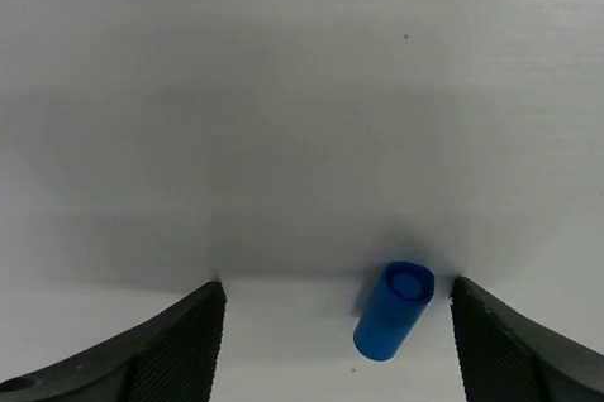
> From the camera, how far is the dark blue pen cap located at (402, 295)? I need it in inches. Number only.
5.3
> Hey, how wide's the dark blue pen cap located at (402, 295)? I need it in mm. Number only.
14
